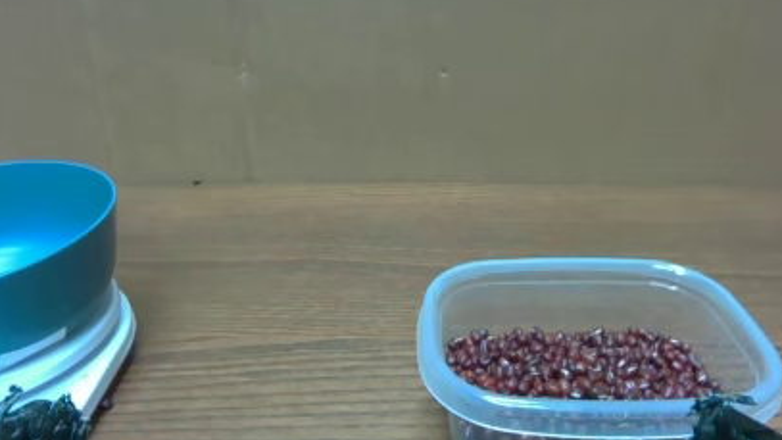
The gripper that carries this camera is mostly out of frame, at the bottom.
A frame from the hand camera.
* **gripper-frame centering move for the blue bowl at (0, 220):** Left by 26 centimeters / down by 11 centimeters
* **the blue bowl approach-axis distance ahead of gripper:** 30 centimeters
